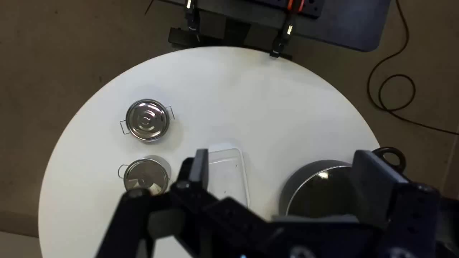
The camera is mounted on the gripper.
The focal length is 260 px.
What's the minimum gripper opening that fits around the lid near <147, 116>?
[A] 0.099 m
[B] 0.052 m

[A]

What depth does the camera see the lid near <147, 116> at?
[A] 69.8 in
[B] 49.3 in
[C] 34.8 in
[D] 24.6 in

[D]

